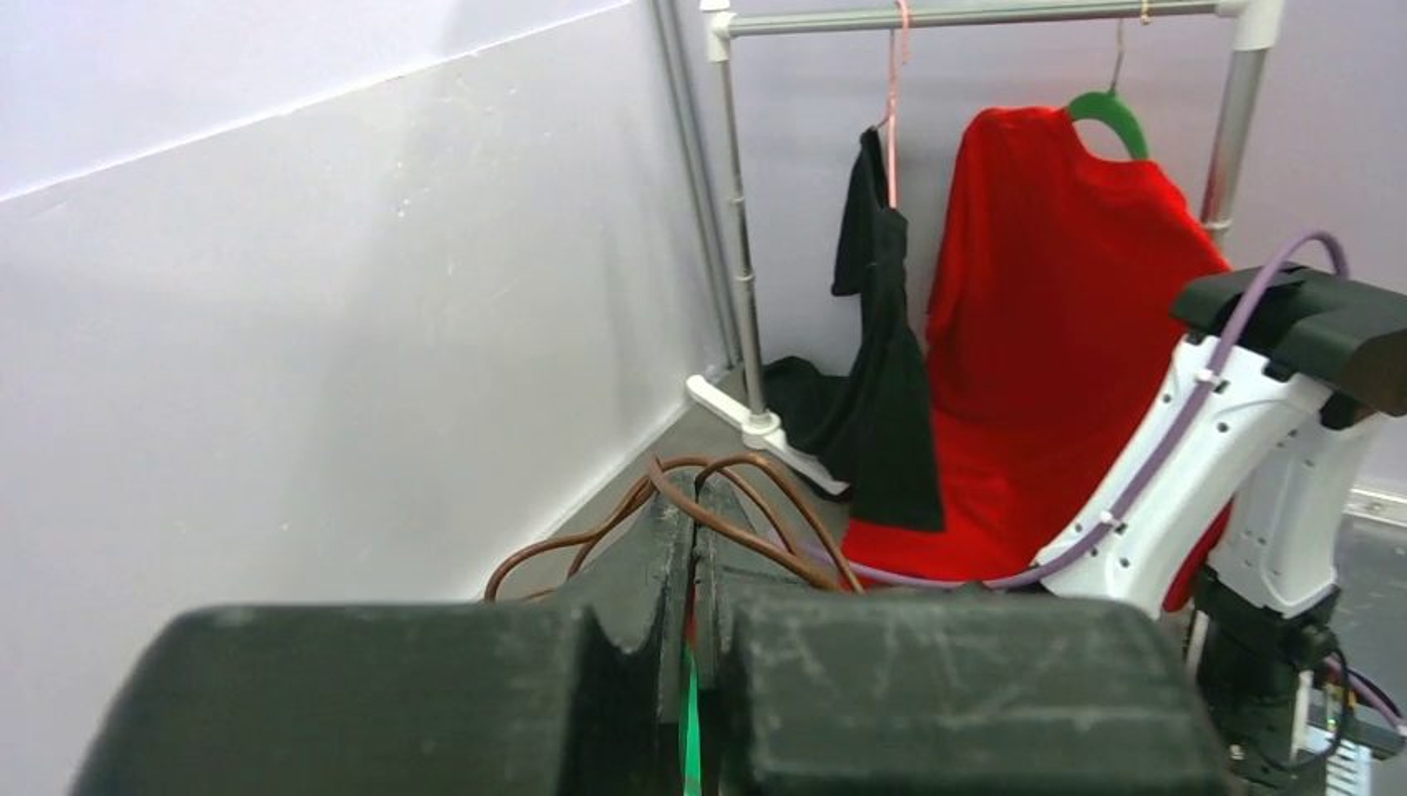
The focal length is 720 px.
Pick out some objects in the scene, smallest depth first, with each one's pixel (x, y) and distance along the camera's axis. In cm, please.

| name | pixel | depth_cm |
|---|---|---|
| green hanger | [1107, 108] | 62.8 |
| black shirt | [870, 427] | 65.9 |
| red shirt | [1051, 334] | 73.6 |
| metal clothes rack | [762, 430] | 102.3 |

